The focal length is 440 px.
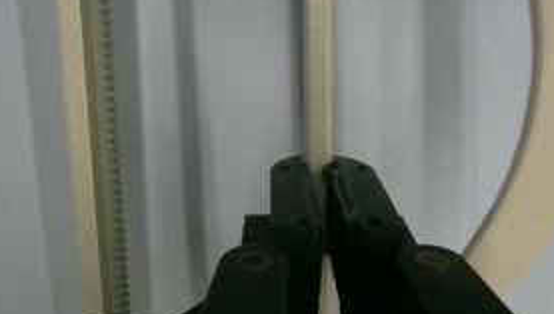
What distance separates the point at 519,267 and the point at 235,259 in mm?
58

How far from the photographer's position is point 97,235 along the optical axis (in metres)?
0.088

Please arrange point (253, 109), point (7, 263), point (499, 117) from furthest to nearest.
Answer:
1. point (499, 117)
2. point (253, 109)
3. point (7, 263)

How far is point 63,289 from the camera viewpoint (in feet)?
0.399

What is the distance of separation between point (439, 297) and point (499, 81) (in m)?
0.145

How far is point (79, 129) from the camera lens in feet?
0.282

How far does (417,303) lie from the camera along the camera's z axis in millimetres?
60

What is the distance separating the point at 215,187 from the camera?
0.136 m

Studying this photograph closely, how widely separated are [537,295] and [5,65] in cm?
22.1

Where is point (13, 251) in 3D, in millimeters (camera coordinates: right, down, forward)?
(-71, 25, 117)

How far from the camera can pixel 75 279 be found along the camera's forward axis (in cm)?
12.3

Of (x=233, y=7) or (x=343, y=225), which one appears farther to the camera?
(x=233, y=7)

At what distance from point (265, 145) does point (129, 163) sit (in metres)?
0.042

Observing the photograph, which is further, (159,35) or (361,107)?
(361,107)

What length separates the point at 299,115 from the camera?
145mm

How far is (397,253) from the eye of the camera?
72 millimetres

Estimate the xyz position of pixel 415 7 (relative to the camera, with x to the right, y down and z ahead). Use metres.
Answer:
(0.051, -0.055, 0.160)

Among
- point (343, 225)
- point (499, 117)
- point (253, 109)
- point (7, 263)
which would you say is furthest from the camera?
point (499, 117)

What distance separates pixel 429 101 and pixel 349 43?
40 millimetres

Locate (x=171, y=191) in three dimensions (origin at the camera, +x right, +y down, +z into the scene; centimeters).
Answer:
(-3.2, 1.0, 13.1)

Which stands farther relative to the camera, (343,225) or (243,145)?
(243,145)

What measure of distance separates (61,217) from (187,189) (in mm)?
35

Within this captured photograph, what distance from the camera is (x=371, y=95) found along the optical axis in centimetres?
15.5
